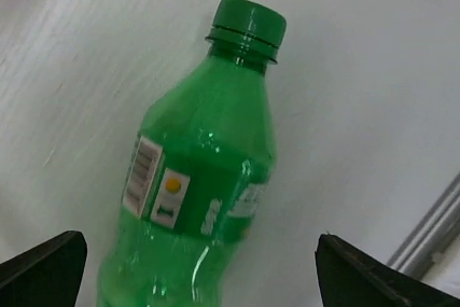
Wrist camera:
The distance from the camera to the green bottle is 6.4 inches.
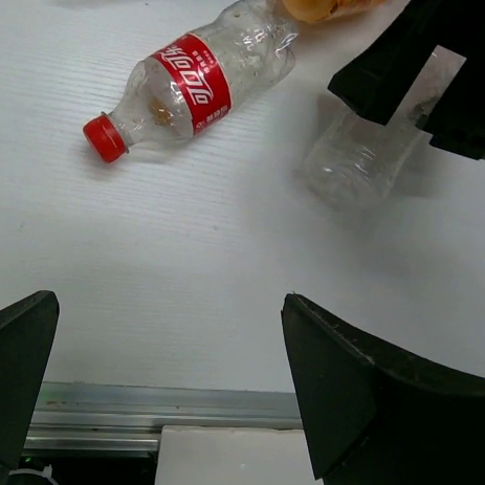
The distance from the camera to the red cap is 10.4 inches.
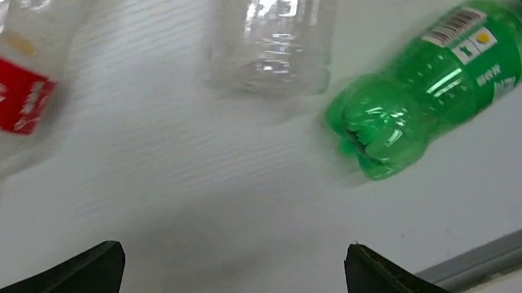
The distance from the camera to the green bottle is 8.5 inches.
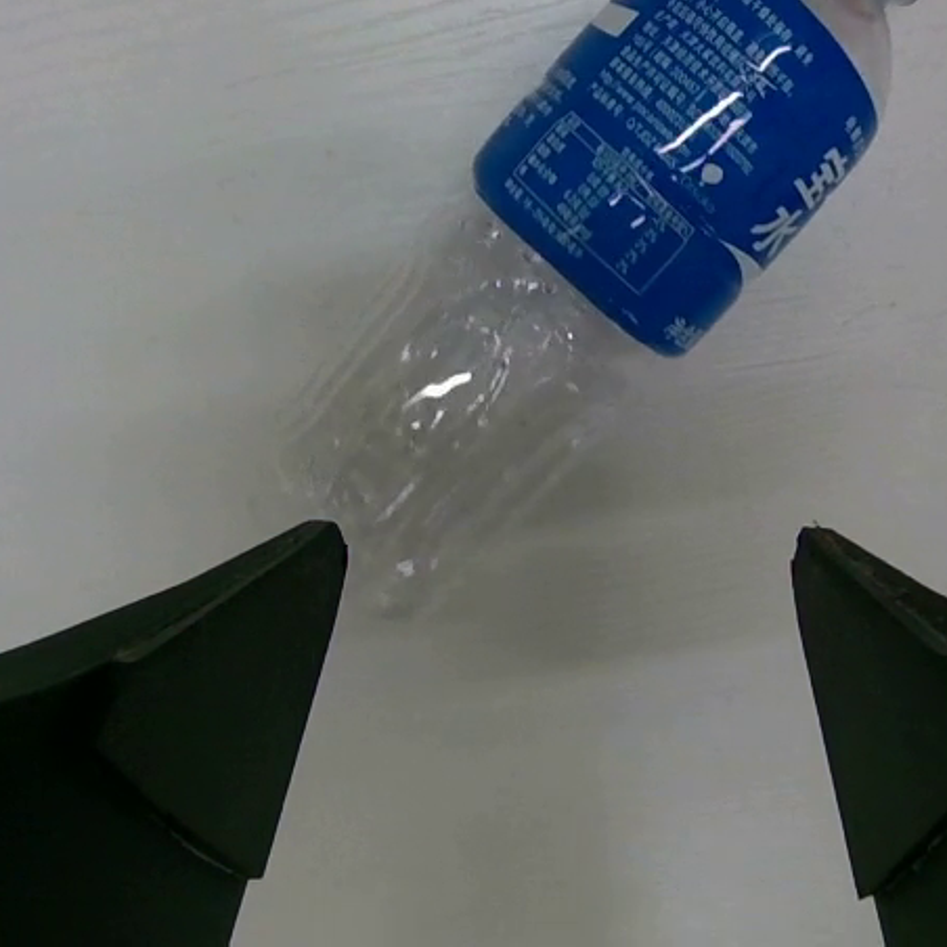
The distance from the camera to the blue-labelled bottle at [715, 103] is 5.9 inches.
